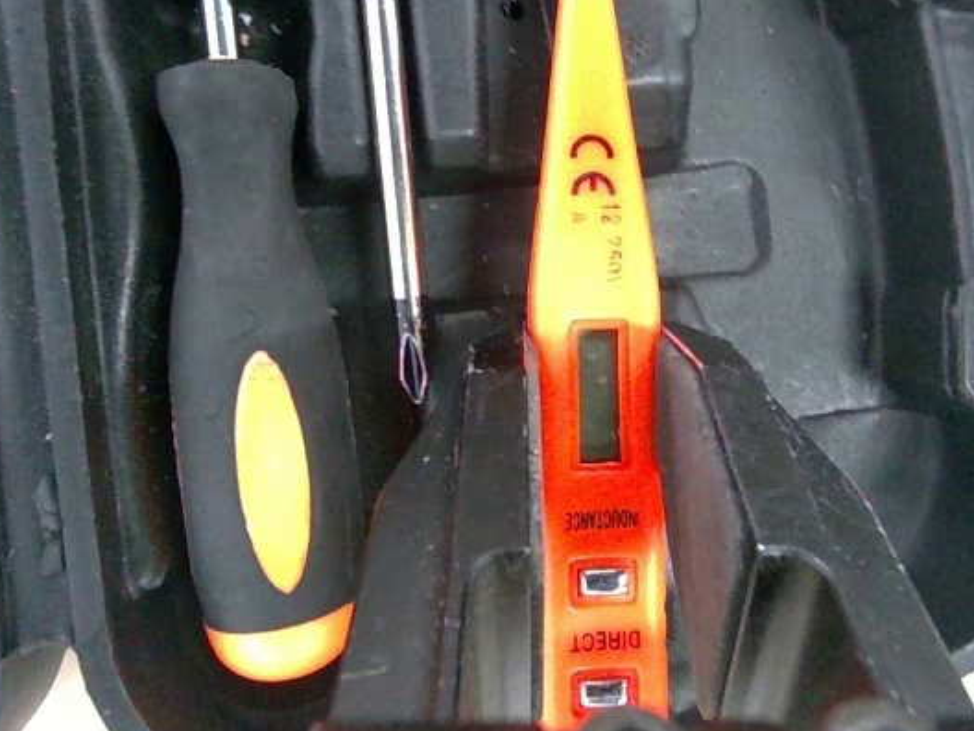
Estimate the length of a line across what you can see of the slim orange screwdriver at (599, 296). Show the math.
Physical size ≈ 1.6 cm
Endpoints: (529, 299), (658, 295)
Apparent size = √((658 − 529)² + (299 − 295)²) = 129 px
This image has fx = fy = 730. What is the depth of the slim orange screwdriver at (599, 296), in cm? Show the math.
Distance from the camera = focal length × physical size / apparent size = 730 × 1.6 / 129 = 9.1 cm
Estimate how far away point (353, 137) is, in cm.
10.3
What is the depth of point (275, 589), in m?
0.094
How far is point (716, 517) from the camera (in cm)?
6.7
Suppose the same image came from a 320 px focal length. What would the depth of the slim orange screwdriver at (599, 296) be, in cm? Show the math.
Distance from the camera = focal length × physical size / apparent size = 320 × 1.6 / 129 = 4.0 cm
